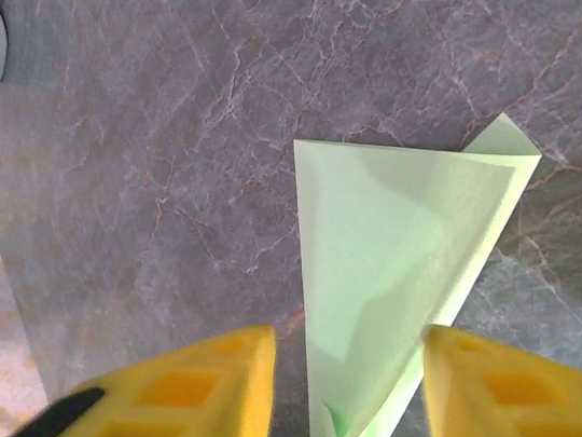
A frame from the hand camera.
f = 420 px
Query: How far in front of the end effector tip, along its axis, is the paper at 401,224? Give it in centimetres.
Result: About 4.1 cm.
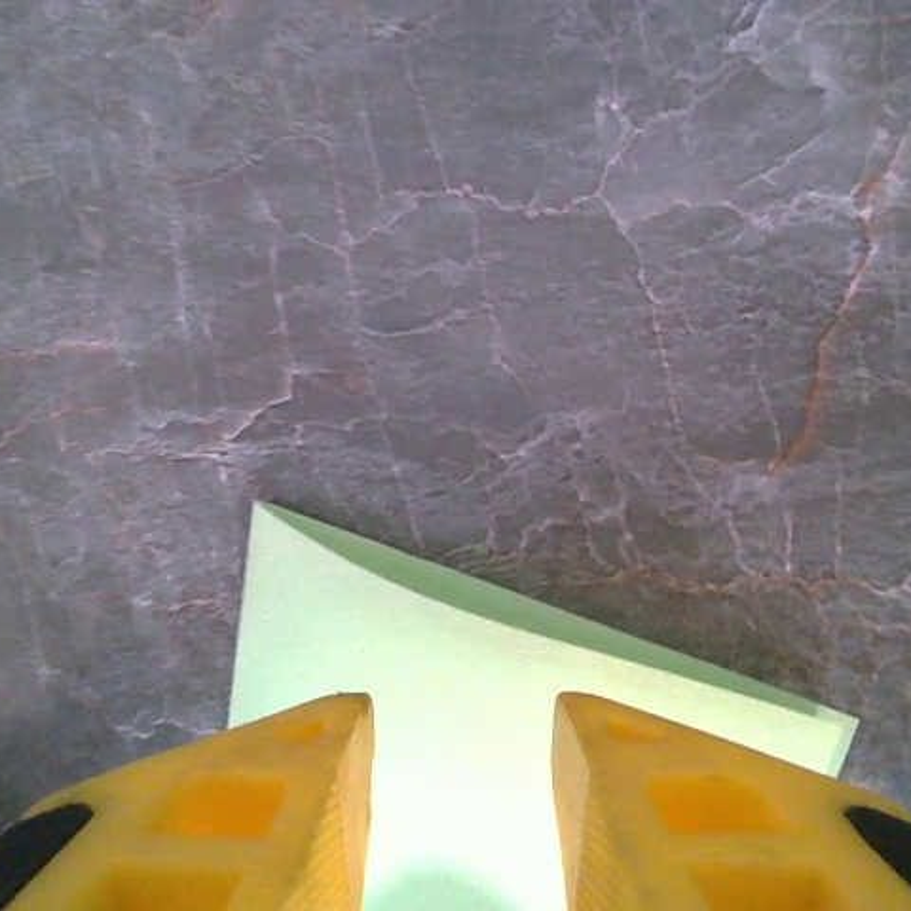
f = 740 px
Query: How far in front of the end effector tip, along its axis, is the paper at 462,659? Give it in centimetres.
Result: About 2.3 cm.
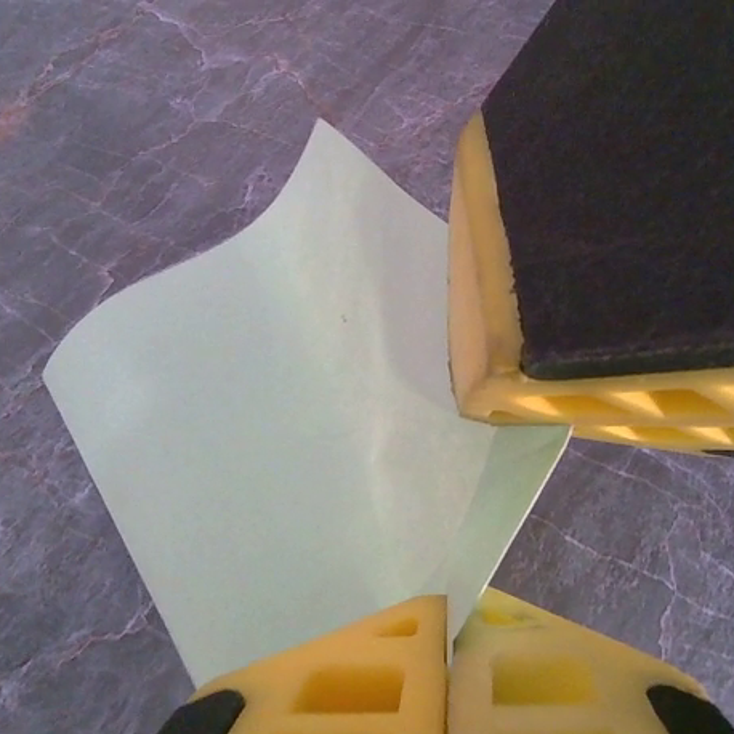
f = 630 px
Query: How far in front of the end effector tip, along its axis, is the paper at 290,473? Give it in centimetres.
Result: About 4.5 cm.
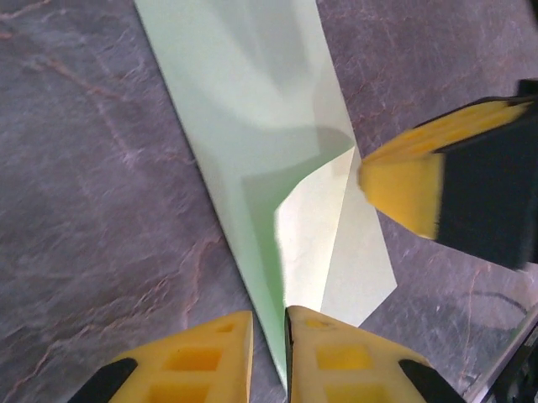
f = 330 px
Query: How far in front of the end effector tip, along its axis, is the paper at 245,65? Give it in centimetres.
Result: About 8.7 cm.
